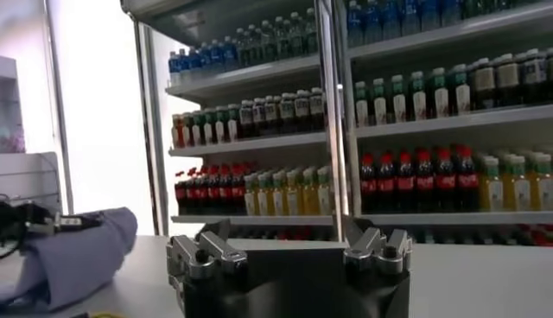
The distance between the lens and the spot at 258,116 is 136.9 centimeters.
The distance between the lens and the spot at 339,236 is 112.5 centimeters.
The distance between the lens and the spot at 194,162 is 196.7 centimeters.
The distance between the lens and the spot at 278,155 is 161.9 centimeters.
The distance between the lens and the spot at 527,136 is 122.0 centimeters.
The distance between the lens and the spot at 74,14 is 263.2 centimeters.
